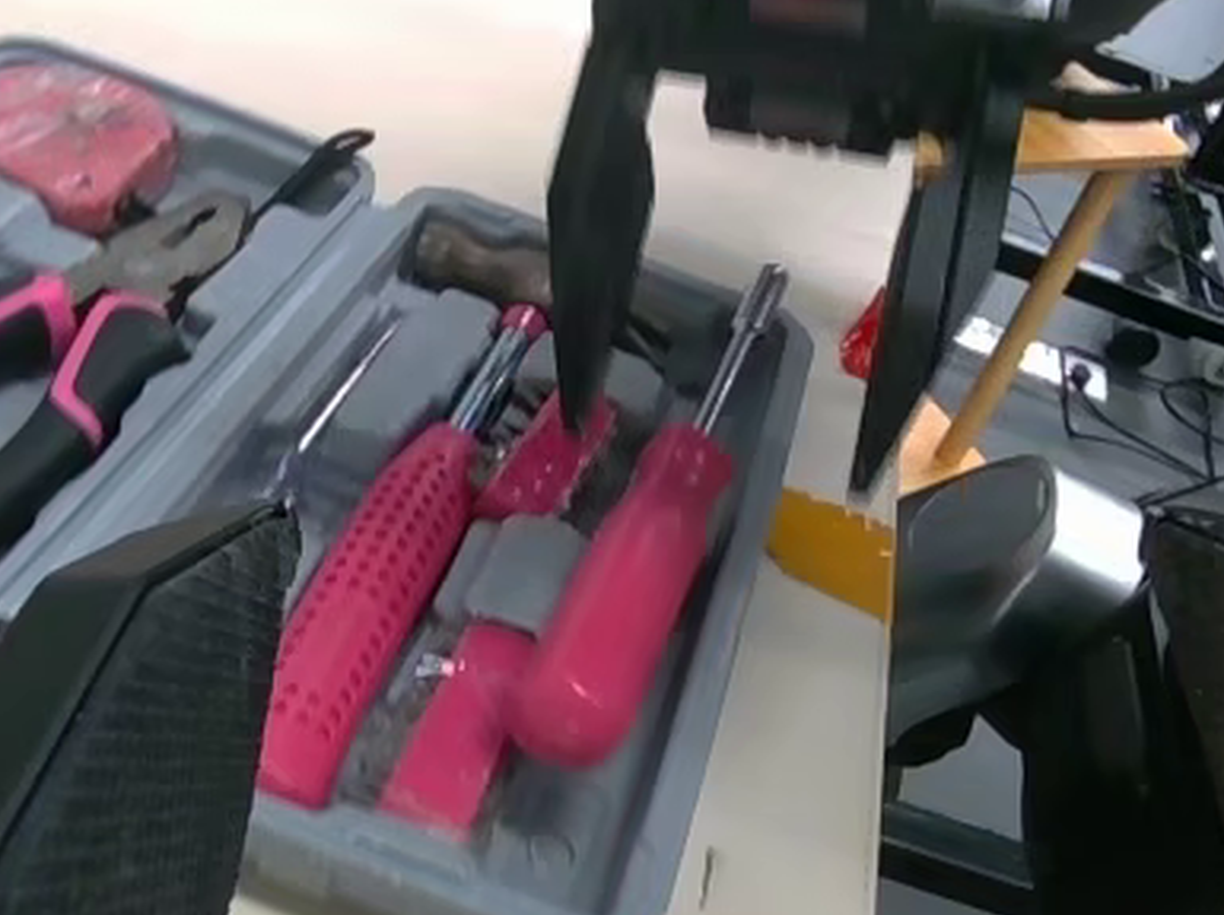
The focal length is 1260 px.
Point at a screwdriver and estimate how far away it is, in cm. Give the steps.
Location: (389, 557)
Endpoints: (350, 524), (443, 572)
Size in the image = sqrt((443 - 350)**2 + (572 - 524)**2) = 105 px
True size ~ 2.1 cm
Depth = focal length * true size / size in the image = 1260 * 2.1 / 105 = 25.2 cm
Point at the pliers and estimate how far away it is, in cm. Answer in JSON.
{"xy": [90, 319], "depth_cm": 27.7}
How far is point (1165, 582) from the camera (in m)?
0.099
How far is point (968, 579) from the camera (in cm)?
42.8
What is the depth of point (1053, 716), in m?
0.400
